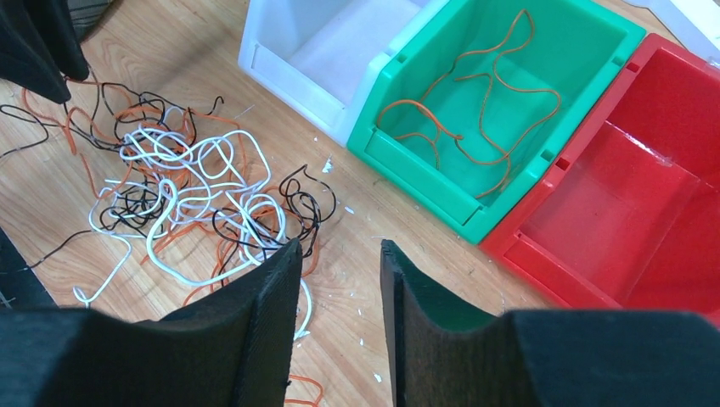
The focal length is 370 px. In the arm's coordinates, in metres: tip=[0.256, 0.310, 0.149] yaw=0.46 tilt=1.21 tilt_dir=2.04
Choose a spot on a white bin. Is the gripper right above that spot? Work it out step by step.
White bin: at (318, 47)
Going straight down, the gripper lands at: (352, 288)
Gap right in the picture ≈ -0.033 m
Gap up in the picture ≈ 0.221 m
Picture right, in the arm's axes = (cos(yaw), sin(yaw)) = (cos(0.46), sin(0.46)) = (0.896, 0.444)
Picture up, in the arm's axes = (-sin(yaw), cos(yaw)) = (-0.444, 0.896)
Move = gap right × picture right + gap up × picture up = -0.033 × (0.896, 0.444) + 0.221 × (-0.444, 0.896) = (-0.128, 0.183) m
Target = tip + move = (0.256, 0.310) + (-0.128, 0.183) = (0.128, 0.493) m
Length of the move = √((-0.128)² + 0.183²) = 0.223 m
Lined up (within 0.02 m)? 0.223 ≥ 0.02, so no
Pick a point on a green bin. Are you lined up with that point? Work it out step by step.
Green bin: at (581, 47)
Going straight down, the gripper lands at: (352, 288)
Gap right in the picture ≈ 0.173 m
Gap up in the picture ≈ 0.171 m
Picture right, in the arm's axes = (cos(yaw), sin(yaw)) = (cos(0.46), sin(0.46)) = (0.896, 0.444)
Picture up, in the arm's axes = (-sin(yaw), cos(yaw)) = (-0.444, 0.896)
Move = gap right × picture right + gap up × picture up = 0.173 × (0.896, 0.444) + 0.171 × (-0.444, 0.896) = (0.079, 0.230) m
Target = tip + move = (0.256, 0.310) + (0.079, 0.230) = (0.335, 0.540) m
Length of the move = √(0.079² + 0.230²) = 0.243 m
Lined up (within 0.02 m)? 0.243 ≥ 0.02, so no
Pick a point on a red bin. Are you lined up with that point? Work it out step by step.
Red bin: at (606, 236)
Going straight down, the gripper lands at: (352, 288)
Gap right in the picture ≈ 0.196 m
Gap up in the picture ≈ 0.038 m
Picture right, in the arm's axes = (cos(yaw), sin(yaw)) = (cos(0.46), sin(0.46)) = (0.896, 0.444)
Picture up, in the arm's axes = (-sin(yaw), cos(yaw)) = (-0.444, 0.896)
Move = gap right × picture right + gap up × picture up = 0.196 × (0.896, 0.444) + 0.038 × (-0.444, 0.896) = (0.159, 0.121) m
Target = tip + move = (0.256, 0.310) + (0.159, 0.121) = (0.415, 0.431) m
Length of the move = √(0.159² + 0.121²) = 0.200 m
Lined up (within 0.02 m)? 0.200 ≥ 0.02, so no
